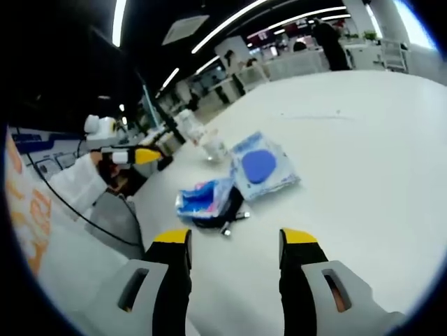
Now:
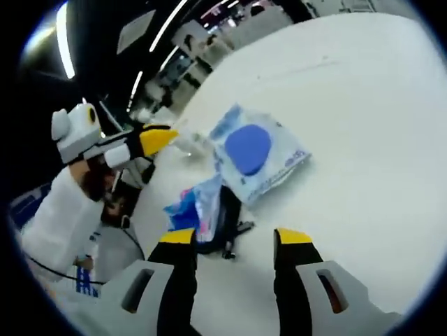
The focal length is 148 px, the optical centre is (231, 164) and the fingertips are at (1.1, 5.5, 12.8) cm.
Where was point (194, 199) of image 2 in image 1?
[213, 187]
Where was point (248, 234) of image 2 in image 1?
[243, 221]
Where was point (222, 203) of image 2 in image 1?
[230, 196]
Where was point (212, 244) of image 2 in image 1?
[216, 220]
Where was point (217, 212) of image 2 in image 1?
[225, 201]
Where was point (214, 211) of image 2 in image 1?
[223, 199]
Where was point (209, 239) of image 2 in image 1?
[216, 215]
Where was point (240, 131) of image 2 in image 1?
[256, 152]
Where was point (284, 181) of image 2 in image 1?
[276, 191]
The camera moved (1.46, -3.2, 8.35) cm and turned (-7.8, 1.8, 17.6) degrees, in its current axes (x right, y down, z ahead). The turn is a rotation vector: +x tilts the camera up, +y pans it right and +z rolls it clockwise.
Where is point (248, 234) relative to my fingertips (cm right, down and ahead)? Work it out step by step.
Same point in image 1: (243, 221)
Lens distortion: small
Without the rotation = (243, 221) rotated by (7.8, -1.8, -17.6) degrees = (251, 194)
Shift in y = 194 − 234 = -40 px
Pixels from centre = 194 − 164 = 30 px
Depth = (focal length × move down − pixels from centre × move ahead) ÷ shift = (148 × (-3.2) − 30 × 8.35) ÷ (-40) = (-473.6 − 250.5) ÷ (-40) = -724.1 ÷ (-40) = 18.1 cm
Right of the camera ≈ 2.3 cm
Down from the camera ≈ 9.3 cm
From the fingertips = (right, down, depth) − fingertips = (2.3, 9.3, 18.1) − (1.1, 5.5, 12.8) = (1.2, 3.8, 5.3) cm
Would closing now pinch that exact spot? no
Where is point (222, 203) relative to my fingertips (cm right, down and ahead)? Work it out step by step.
Same point in image 1: (230, 196)
Lens distortion: small
Without the rotation = (230, 196) rotated by (7.8, -1.8, -17.6) degrees = (232, 175)
Shift in y = 175 − 203 = -28 px
Pixels from centre = 175 − 164 = 11 px
Depth = (focal length × move down − pixels from centre × move ahead) ÷ shift = (148 × (-3.2) − 11 × 8.35) ÷ (-28) = (-473.6 − 91.85) ÷ (-28) = -565.45 ÷ (-28) = 20.2 cm
Right of the camera ≈ -1.2 cm
Down from the camera ≈ 5.5 cm
From the fingertips = (right, down, depth) − fingertips = (-1.2, 5.5, 20.2) − (1.1, 5.5, 12.8) = (-2.3, 0.0, 7.4) cm
Would closing now pinch that exact spot? no
